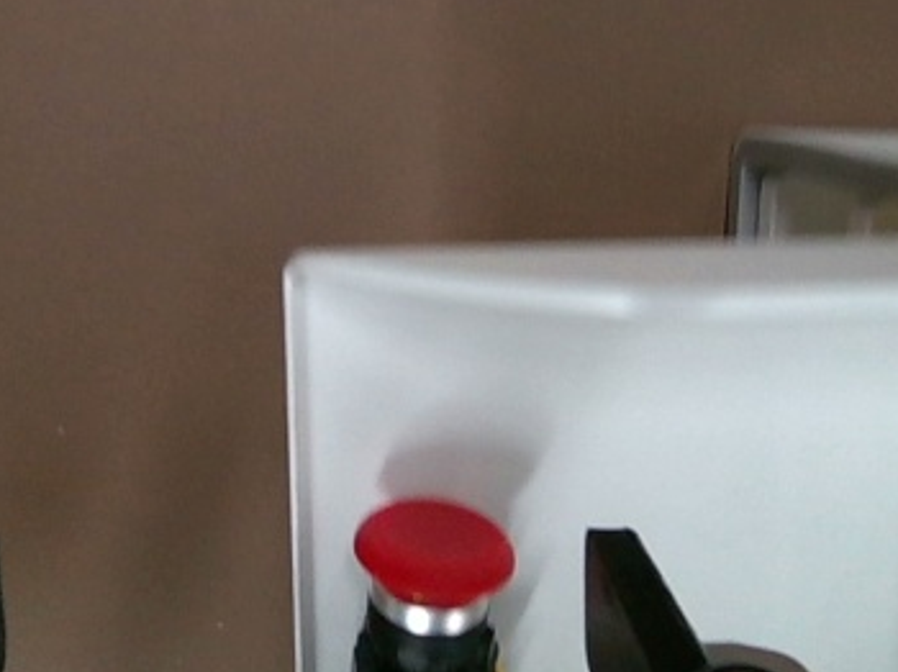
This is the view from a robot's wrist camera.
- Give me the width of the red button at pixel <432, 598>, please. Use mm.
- 39 millimeters
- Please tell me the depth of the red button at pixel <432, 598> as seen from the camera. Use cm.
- 23.1 centimeters
